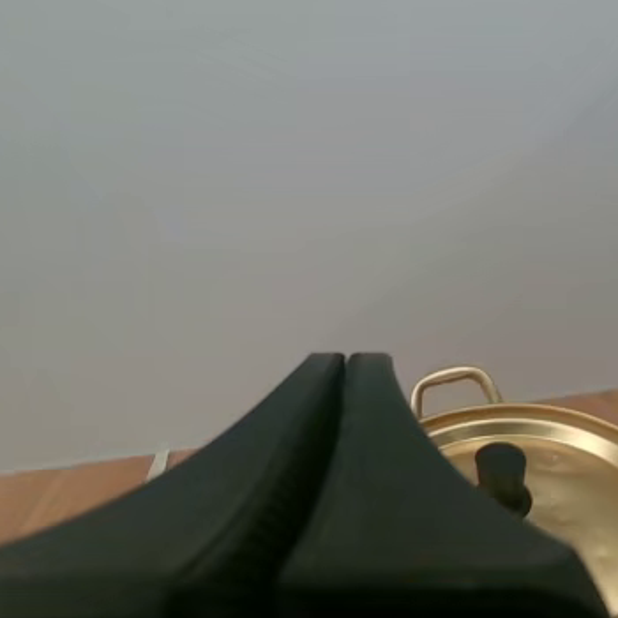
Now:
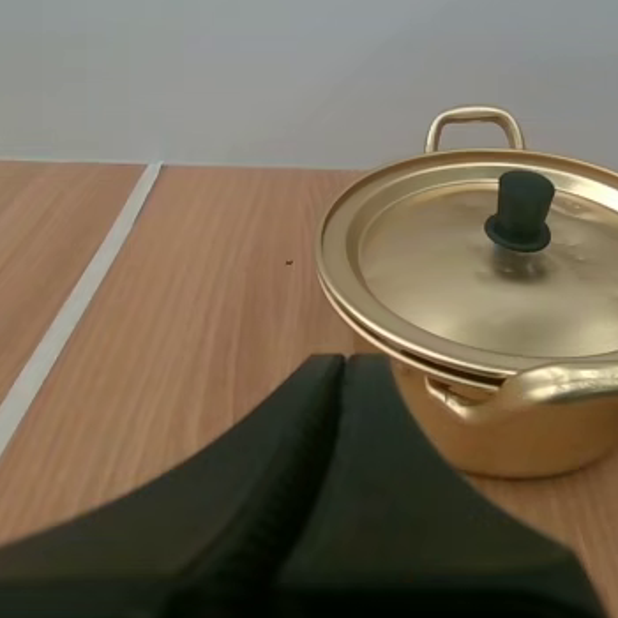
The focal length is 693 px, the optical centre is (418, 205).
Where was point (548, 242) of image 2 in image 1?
[530, 507]
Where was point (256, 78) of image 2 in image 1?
[251, 358]
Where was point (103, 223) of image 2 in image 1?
hidden
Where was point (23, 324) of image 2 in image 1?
out of view
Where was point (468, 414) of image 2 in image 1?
out of view
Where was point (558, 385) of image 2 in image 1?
out of view
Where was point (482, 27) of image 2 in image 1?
[448, 281]
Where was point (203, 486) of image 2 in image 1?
on the gripper
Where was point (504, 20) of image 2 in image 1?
[465, 272]
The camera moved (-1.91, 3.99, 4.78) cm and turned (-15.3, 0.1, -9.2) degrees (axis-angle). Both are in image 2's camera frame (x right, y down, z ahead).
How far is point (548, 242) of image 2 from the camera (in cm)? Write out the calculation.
Match in image 1: (530, 507)
Lens distortion: small
With the camera's turn undone = (530, 507) rotated by (15.3, -0.1, 9.2) degrees = (488, 319)
Disparity in y = 319 - 242 = 77 px
Pixels from centre = 319 - 205 = 114 px
Depth = (focal length * move down - pixels from centre * move ahead) / disparity = (693 * 3.99 - 114 * 4.78) / 77 = (2765.07 - 544.92) / 77 = 2220.15 / 77 = 28.8 cm
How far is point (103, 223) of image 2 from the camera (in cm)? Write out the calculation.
Match in image 1: hidden, so can't triangulate
Depth: about 42.1 cm
